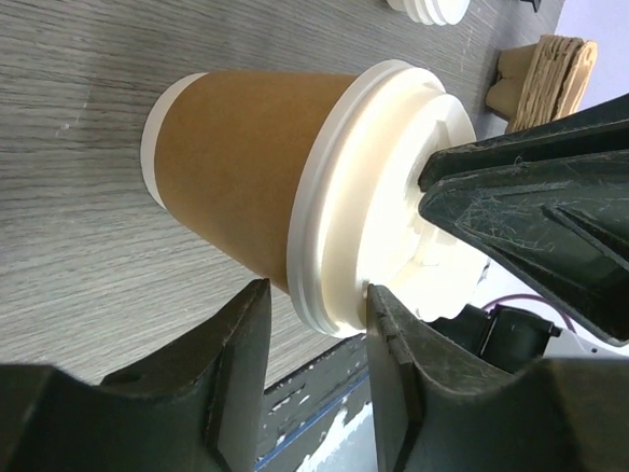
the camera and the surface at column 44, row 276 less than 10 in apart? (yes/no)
Yes.
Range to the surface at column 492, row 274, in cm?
82.3 cm.
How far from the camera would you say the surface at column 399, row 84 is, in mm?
125 mm.
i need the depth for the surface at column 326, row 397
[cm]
40.4 cm.
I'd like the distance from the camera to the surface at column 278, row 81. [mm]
150 mm.
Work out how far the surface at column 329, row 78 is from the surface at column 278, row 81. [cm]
1.8 cm.
